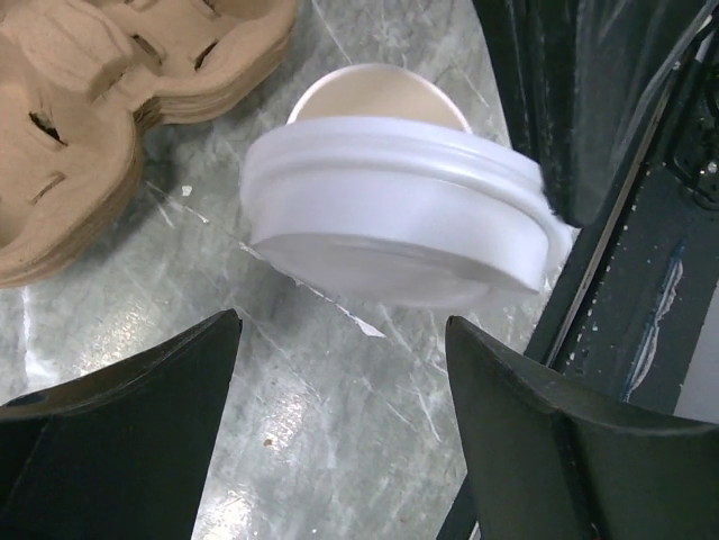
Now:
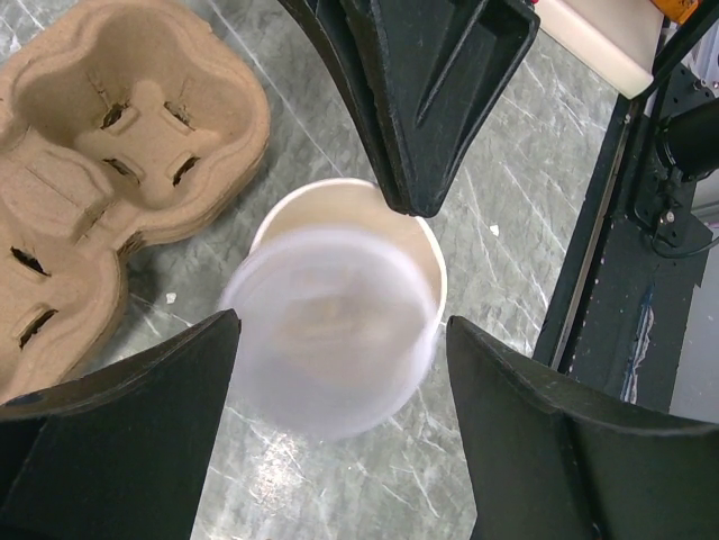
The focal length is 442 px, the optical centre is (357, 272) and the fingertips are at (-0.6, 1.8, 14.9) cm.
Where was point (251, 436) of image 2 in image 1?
[258, 337]
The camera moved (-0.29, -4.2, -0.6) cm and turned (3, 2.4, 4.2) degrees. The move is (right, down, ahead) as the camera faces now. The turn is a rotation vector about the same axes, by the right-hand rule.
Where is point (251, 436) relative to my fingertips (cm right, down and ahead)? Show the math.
In image 1: (258, 337)
Lens distortion: small
With the camera's turn undone = (258, 337) rotated by (-3, -2.4, -4.2) degrees = (243, 370)
Disparity in y = 370 - 436 = -66 px
Pixels from centre = 370 - 272 = 98 px
Depth = (focal length * move down - pixels from centre * move ahead) / disparity = (442 * (-4.2) - 98 * (-0.6)) / (-66) = (-1856.4 - (-58.8)) / (-66) = -1797.6 / (-66) = 27.2 cm
Right of the camera ≈ -6.7 cm
Down from the camera ≈ 10.2 cm
From the fingertips = (right, down, depth) - fingertips = (-6.7, 10.2, 27.2) - (-0.6, 1.8, 14.9) = (-6.1, 8.4, 12.3) cm
Would closing now pinch that exact spot? no
